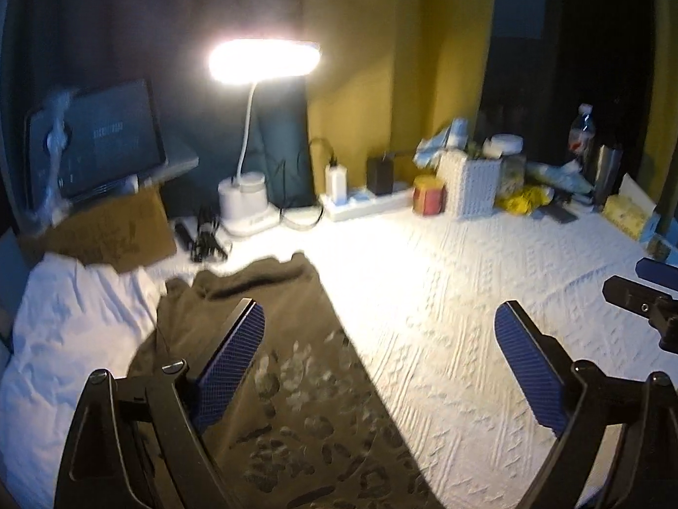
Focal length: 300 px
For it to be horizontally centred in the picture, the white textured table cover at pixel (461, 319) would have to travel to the left.
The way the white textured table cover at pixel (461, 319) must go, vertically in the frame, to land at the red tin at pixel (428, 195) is up.
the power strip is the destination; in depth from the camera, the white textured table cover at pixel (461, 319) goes farther
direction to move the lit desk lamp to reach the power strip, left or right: right
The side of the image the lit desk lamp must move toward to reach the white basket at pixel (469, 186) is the right.
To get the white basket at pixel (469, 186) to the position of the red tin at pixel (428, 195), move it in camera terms 7.1 centimeters left, 1.7 centimeters down and 2.5 centimeters forward.
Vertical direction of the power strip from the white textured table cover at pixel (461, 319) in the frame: up
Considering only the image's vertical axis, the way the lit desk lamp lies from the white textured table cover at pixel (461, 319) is up.
